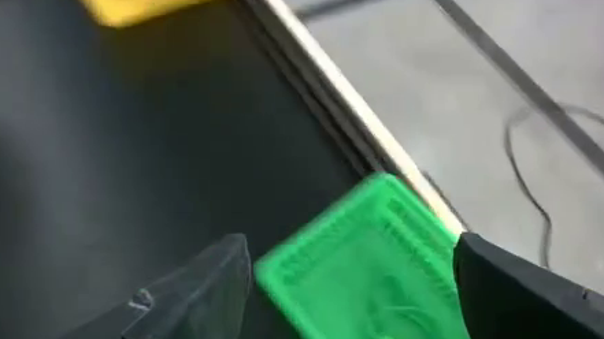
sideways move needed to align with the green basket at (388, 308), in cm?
4.0 centimetres to the right

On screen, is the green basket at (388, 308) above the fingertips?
no

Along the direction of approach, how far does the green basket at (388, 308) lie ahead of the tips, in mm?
176 millimetres

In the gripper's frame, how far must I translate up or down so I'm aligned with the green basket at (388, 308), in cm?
14.2 centimetres down

